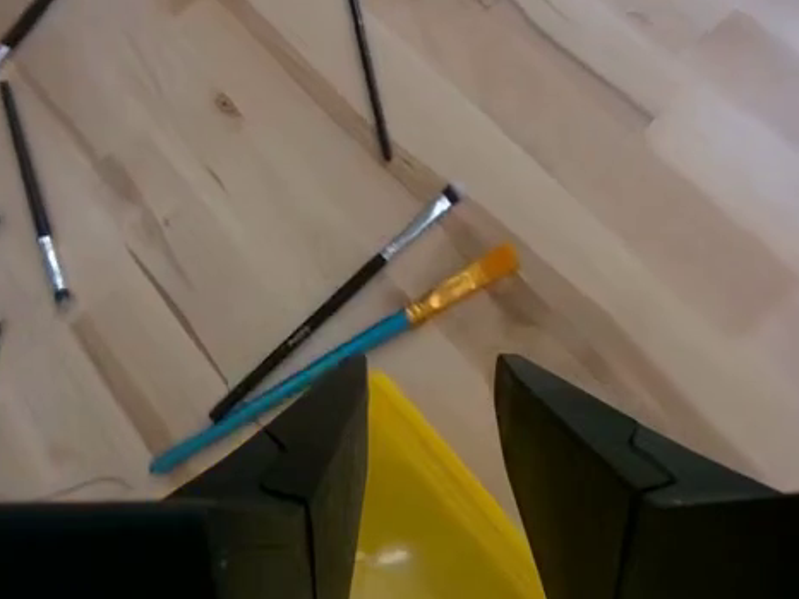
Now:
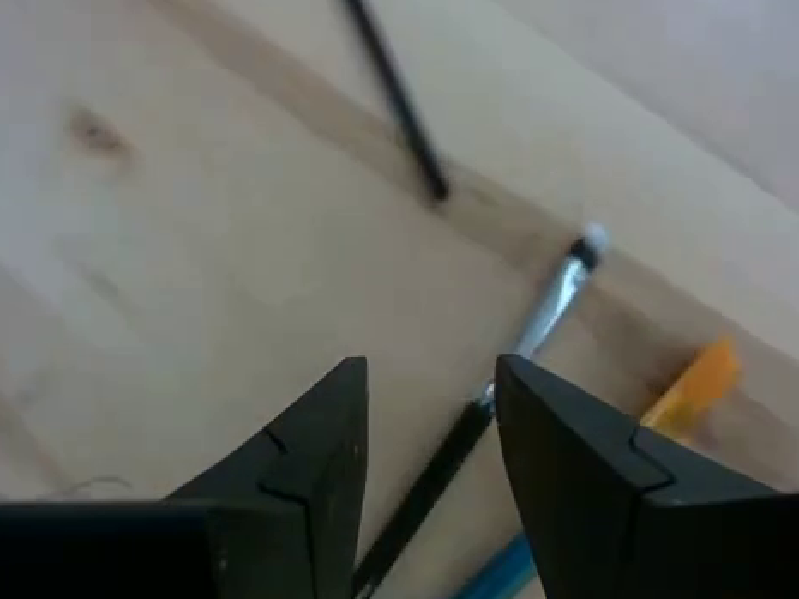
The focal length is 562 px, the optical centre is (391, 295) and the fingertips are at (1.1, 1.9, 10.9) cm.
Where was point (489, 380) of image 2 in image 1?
[389, 246]
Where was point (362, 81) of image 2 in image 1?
[362, 99]
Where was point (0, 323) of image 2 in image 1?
[162, 186]
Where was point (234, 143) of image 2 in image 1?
[292, 120]
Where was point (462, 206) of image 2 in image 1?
[396, 166]
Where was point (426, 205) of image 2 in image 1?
[380, 163]
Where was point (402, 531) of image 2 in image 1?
[329, 309]
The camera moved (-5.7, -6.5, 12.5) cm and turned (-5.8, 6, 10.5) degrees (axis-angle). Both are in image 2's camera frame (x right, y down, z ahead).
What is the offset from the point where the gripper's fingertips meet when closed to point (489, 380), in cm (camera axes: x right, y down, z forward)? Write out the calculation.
Same point in image 1: (389, 246)
Lens distortion: small
With the camera's turn undone = (389, 246) rotated by (5.8, -6, -10.5) degrees = (315, 194)
Disparity in y = 194 - 380 = -186 px
Pixels from centre = 194 - 295 = -101 px
Depth = (focal length · move down - pixels from centre · move ahead) / disparity = (562 · (-6.5) - (-101) · 12.5) / (-186) = (-3653 - (-1262.5)) / (-186) = -2390.5 / (-186) = 12.9 cm
Right of the camera = (x - centre x) · depth / focal length = (489 - 391) · 12.9 / 562 = 2.2 cm
Down from the camera = (y - centre y) · depth / focal length = (380 - 295) · 12.9 / 562 = 2.0 cm
Offset = (right, down, depth) - fingertips = (2.2, 2.0, 12.9) - (1.1, 1.9, 10.9) = (1.1, 0.1, 2.0) cm
If I closed now, would that point be between the fingertips? no
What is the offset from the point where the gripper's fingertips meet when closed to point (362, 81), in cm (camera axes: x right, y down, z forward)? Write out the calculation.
Same point in image 1: (362, 99)
Lens distortion: small
With the camera's turn undone = (362, 99) rotated by (5.8, -6, -10.5) degrees = (257, 44)
Disparity in x = 257 - 362 = -105 px
Pixels from centre = 257 - 391 = -134 px
Depth = (focal length · move right - pixels from centre · move ahead) / disparity = (562 · (-5.7) - (-134) · 12.5) / (-105) = (-3203.4 - (-1675)) / (-105) = -1528.4 / (-105) = 14.6 cm
Right of the camera = (x - centre x) · depth / focal length = (362 - 391) · 14.6 / 562 = -0.8 cm
Down from the camera = (y - centre y) · depth / focal length = (81 - 295) · 14.6 / 562 = -5.6 cm
Offset = (right, down, depth) - fingertips = (-0.8, -5.6, 14.6) - (1.1, 1.9, 10.9) = (-1.9, -7.5, 3.7) cm
If I closed now, would that point be between the fingertips? no
